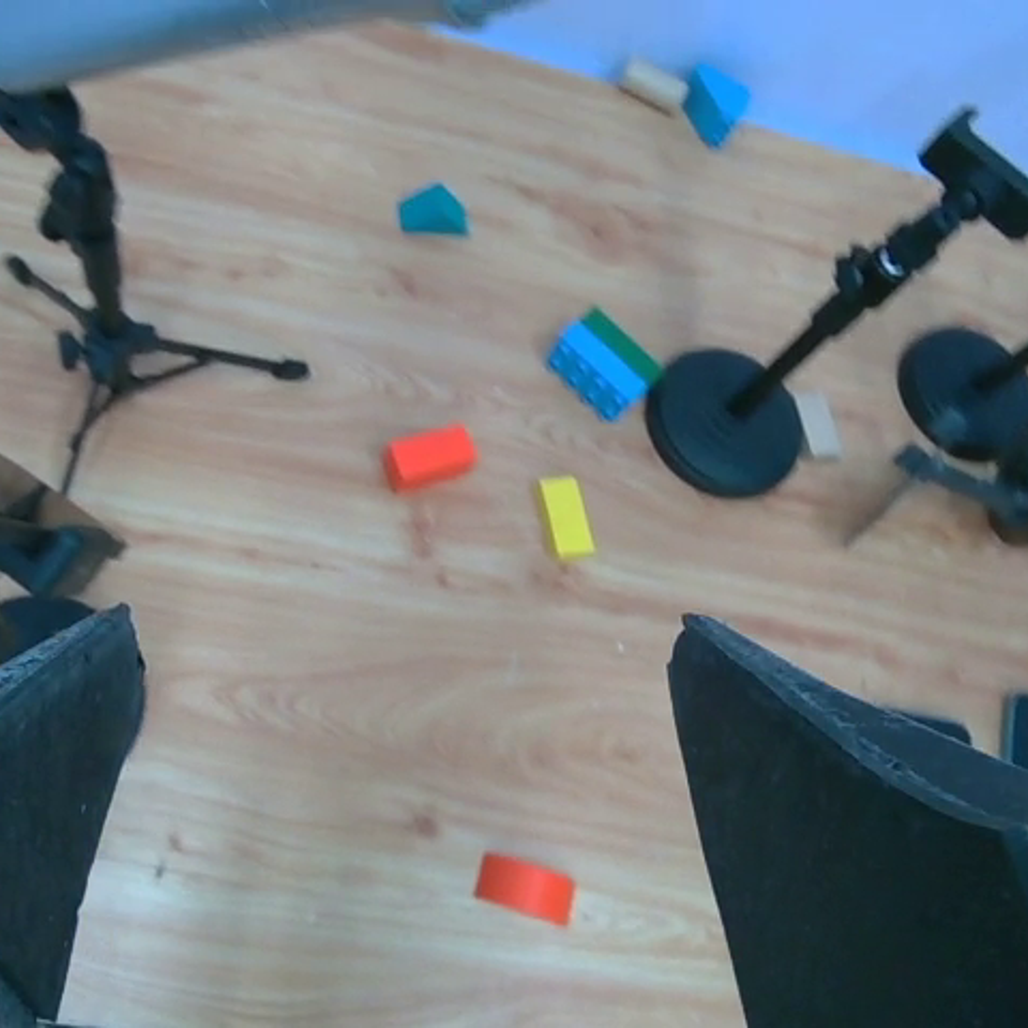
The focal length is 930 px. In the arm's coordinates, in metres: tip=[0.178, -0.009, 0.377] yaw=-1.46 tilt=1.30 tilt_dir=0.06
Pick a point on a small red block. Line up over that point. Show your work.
Small red block: pixel (431, 459)
Going straight down, the gripper lands at: (271, 826)
Error right in the image ~ 0.079 m
Error up in the image ~ 0.210 m
Image right, in the arm's axes = (cos(yaw), sin(yaw)) = (cos(-1.46), sin(-1.46)) = (0.111, -0.994)
Image up, in the arm's axes = (-sin(yaw), cos(yaw)) = (0.994, 0.111)
Move = error right * image right + error up * image up = 0.079 * (0.111, -0.994) + 0.210 * (0.994, 0.111) = (0.218, -0.055) m
New position = tip + move = (0.178, -0.009) + (0.218, -0.055) = (0.396, -0.064) m
Distance to move = sqrt(0.218**2 + (-0.055)**2) = 0.225 m
Lined up before moving (within 0.02 m)? 0.225 >= 0.02, so no
